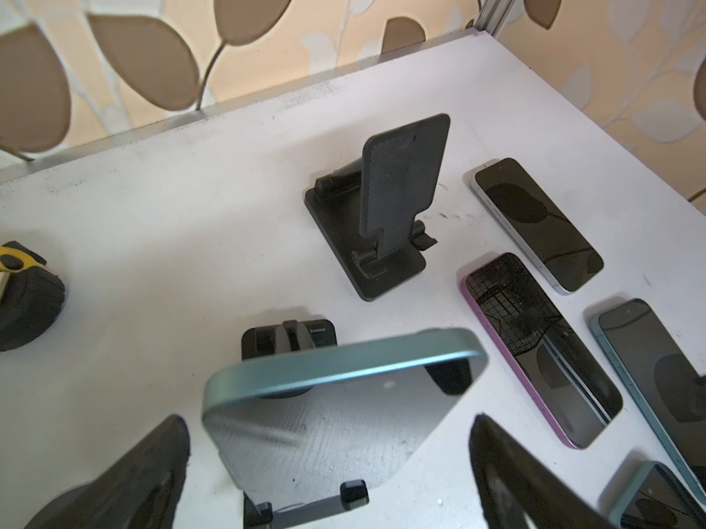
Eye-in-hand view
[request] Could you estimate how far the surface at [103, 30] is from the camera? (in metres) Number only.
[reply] 0.223
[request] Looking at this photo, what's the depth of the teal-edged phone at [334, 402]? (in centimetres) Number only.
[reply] 7.1
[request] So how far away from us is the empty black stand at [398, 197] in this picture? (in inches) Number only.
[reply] 8.2
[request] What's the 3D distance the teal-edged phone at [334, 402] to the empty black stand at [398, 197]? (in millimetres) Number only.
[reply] 161
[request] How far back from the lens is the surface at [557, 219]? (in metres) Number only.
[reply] 0.331
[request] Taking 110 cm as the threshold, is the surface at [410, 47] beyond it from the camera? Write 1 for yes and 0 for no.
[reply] 0
